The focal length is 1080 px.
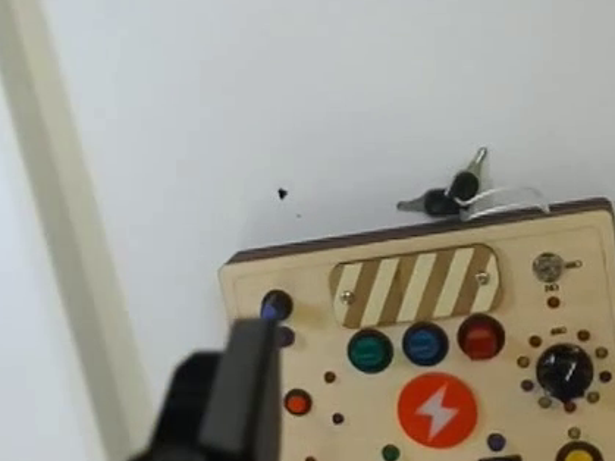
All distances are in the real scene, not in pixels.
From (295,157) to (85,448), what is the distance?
8.65 inches

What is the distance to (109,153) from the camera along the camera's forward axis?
1.895ft

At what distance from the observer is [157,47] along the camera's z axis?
21.95 inches

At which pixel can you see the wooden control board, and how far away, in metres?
(370, 400), 0.542 metres

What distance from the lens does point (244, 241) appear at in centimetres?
56.9

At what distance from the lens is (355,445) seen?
1.803ft

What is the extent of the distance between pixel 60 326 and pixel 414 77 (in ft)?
0.761

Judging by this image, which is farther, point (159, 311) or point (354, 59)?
point (159, 311)

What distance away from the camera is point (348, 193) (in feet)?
1.802

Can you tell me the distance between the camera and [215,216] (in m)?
0.570

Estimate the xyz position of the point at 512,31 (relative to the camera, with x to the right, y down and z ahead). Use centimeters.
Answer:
(9.8, -9.5, 51.1)

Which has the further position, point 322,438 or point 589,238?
point 322,438

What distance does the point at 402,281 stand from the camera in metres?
0.521

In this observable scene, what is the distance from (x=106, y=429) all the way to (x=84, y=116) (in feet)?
0.560

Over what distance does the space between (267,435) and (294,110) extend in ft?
1.391

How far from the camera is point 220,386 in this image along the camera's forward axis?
0.136 metres

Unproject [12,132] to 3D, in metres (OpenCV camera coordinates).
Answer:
(-0.153, -0.051, 0.571)

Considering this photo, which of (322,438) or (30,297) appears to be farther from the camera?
(30,297)
